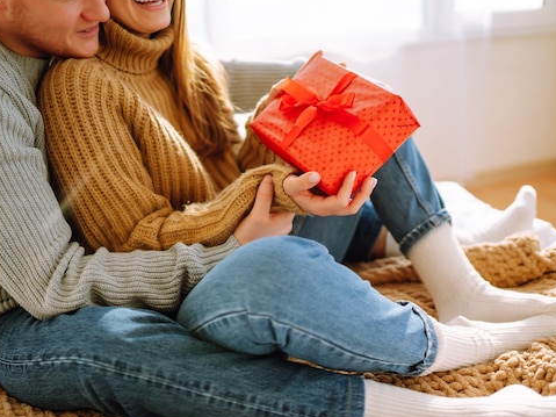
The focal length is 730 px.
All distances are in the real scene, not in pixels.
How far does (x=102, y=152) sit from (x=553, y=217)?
1.60m

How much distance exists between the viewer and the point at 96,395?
0.95 metres

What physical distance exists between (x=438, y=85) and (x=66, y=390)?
1.75 meters

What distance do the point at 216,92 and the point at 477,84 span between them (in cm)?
138

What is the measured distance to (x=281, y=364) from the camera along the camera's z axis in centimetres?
95

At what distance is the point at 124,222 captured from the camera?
3.54 ft

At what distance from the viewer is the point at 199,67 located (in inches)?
52.2

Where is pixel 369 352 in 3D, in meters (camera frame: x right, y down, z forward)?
(0.12, 0.18, 0.93)

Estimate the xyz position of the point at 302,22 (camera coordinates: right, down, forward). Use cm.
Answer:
(7, -53, 207)

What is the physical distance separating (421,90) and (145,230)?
152 cm

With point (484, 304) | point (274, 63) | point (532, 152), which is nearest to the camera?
point (484, 304)

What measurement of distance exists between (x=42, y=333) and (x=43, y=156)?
0.27 meters

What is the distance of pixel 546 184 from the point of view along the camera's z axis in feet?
8.40

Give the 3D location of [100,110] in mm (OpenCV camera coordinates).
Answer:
(-263, -144, 1074)

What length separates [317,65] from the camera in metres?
1.14

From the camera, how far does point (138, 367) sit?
2.99 ft

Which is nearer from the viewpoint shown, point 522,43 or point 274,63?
point 274,63

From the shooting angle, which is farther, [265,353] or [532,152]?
[532,152]

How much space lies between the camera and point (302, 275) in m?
0.92

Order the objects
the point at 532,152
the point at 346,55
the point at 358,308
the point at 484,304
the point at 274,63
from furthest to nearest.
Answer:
the point at 532,152, the point at 346,55, the point at 274,63, the point at 484,304, the point at 358,308

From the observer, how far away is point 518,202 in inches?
61.1

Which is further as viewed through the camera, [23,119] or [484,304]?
[484,304]

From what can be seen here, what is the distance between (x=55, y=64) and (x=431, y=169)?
157 centimetres
